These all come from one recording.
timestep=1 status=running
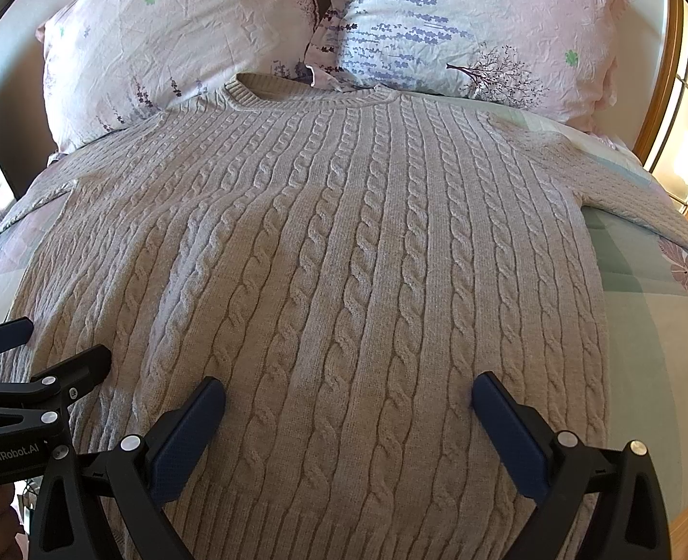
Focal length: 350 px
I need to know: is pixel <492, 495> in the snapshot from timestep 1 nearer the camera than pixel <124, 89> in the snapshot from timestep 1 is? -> yes
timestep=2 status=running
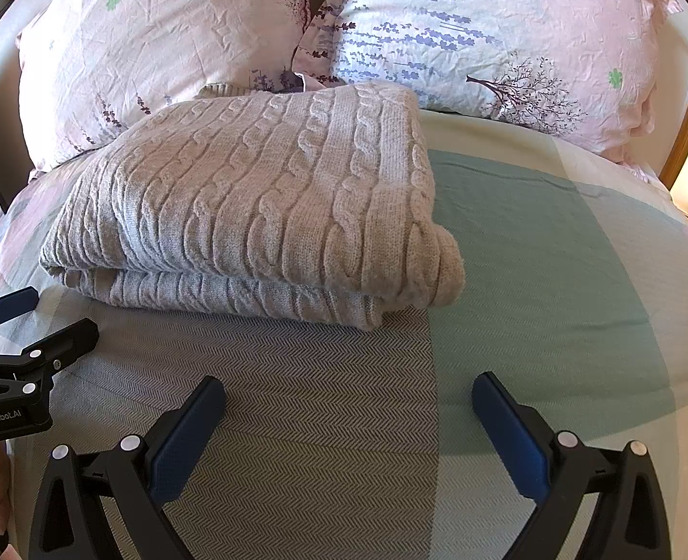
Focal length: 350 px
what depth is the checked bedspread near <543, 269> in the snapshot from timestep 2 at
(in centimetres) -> 16.5cm
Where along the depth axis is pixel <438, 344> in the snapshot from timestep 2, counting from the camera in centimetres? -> 13.9cm
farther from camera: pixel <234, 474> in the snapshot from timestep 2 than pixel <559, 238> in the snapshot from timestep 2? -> no
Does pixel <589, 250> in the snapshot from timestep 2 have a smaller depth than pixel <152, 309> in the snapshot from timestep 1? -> no
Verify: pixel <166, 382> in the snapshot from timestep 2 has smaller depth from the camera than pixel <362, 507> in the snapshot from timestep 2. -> no
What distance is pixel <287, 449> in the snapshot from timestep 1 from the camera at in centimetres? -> 9.8cm
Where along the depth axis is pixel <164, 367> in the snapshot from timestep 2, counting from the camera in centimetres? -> 13.7cm
